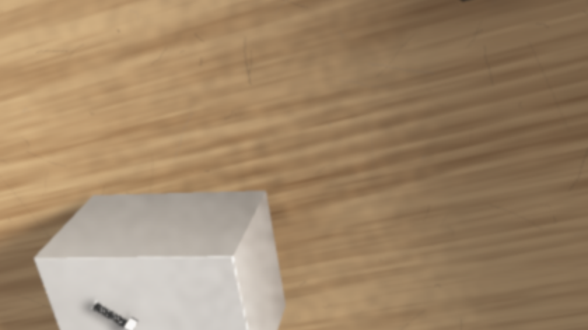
Q: Is the bolt at (116,318) in excess of 0.23 m from the lens? Yes or no?
A: yes
Q: how far away is the box at (168,284) from the bolt at (116,318)
(in metres)
A: 0.039 m
Q: Guess how far the box at (168,284) is from the lens. (in metres)
A: 0.386 m
Q: What's the z-distance of the point at (338,192) from the camera? (in metres)
A: 0.425 m
Q: Looking at this photo, is the point at (403,46) farther from the camera than the point at (7,127)? Yes or no?
A: no
Q: Work out how far the point at (403,46) is from the point at (7,127). (in metres)
A: 0.254 m
Q: distance from camera to the point at (370,245)? (in metres)
A: 0.438 m
Q: how far away is the point at (581,266) from the camera in this shot
(in metres)
A: 0.414 m
